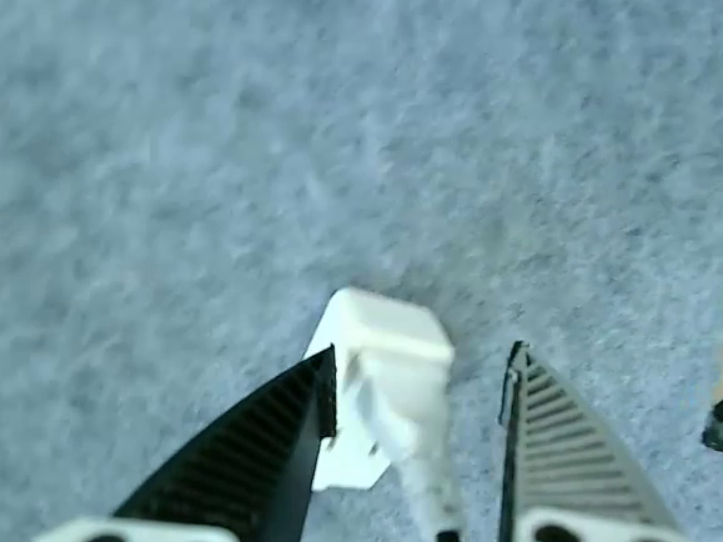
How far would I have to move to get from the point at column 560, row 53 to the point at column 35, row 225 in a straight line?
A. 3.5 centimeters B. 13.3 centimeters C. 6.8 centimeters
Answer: B.
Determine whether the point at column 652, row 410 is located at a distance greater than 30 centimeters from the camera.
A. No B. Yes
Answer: A.
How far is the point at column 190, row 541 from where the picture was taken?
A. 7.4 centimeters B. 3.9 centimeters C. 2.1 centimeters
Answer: A.
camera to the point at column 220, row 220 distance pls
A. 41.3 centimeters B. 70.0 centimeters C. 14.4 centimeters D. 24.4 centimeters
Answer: C.
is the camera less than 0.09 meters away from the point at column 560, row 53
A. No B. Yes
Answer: A.
